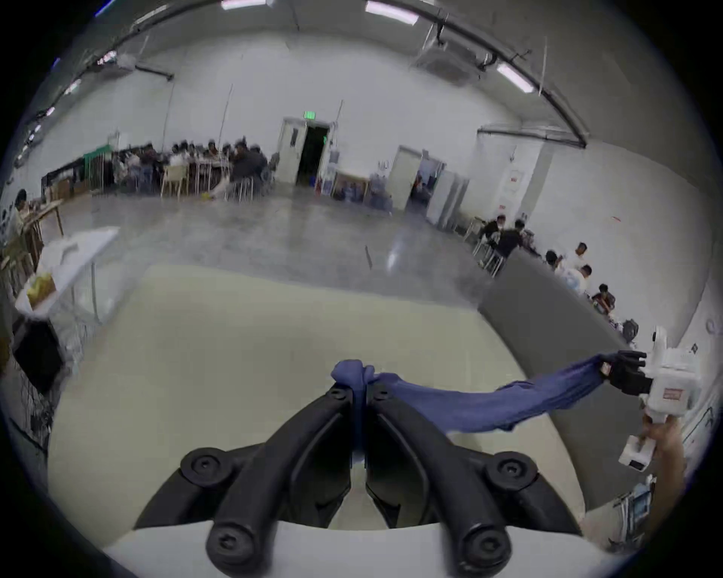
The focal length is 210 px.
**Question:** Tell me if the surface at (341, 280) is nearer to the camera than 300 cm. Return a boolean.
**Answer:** true

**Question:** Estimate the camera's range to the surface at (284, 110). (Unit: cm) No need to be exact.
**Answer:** 442

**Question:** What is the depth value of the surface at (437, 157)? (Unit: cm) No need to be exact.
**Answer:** 582

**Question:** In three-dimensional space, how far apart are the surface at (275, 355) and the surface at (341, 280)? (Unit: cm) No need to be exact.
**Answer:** 147

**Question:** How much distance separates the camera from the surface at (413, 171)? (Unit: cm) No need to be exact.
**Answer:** 607

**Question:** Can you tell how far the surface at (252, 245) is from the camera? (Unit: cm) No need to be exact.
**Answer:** 216

